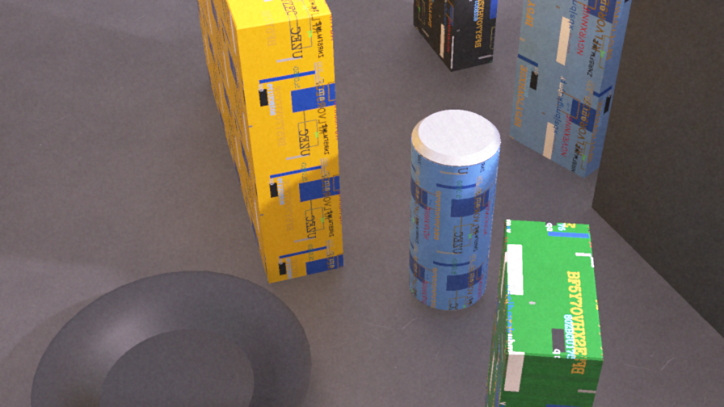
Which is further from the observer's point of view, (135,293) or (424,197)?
(135,293)

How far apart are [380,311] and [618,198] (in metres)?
0.190

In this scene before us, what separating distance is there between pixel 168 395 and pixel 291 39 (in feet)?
0.757

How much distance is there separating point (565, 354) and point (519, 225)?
8.1cm

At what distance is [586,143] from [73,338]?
0.392m

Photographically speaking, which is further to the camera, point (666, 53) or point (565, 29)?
point (565, 29)

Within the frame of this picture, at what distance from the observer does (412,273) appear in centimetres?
62.3

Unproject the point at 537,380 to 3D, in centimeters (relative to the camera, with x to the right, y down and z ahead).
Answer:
(7.7, 7.8, 41.0)

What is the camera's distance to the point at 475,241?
1.920 ft

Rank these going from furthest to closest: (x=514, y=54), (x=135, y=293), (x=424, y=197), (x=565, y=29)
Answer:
(x=514, y=54)
(x=565, y=29)
(x=135, y=293)
(x=424, y=197)

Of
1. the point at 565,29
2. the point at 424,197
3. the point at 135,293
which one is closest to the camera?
the point at 424,197

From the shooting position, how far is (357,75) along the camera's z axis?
0.839m

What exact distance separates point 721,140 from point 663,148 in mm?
55

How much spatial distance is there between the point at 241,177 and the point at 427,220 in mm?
183

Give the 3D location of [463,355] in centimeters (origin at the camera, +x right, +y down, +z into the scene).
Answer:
(6.5, 9.8, 60.1)

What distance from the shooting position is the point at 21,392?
1.925ft

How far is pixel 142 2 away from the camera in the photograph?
0.944 metres

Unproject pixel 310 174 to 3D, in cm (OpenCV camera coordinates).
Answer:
(-3.3, -1.8, 59.7)

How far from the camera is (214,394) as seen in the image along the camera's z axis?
577mm

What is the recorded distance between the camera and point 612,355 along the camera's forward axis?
59.8 cm

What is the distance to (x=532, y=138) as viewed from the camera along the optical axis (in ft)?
2.452

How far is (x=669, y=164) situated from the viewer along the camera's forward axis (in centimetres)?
60.2
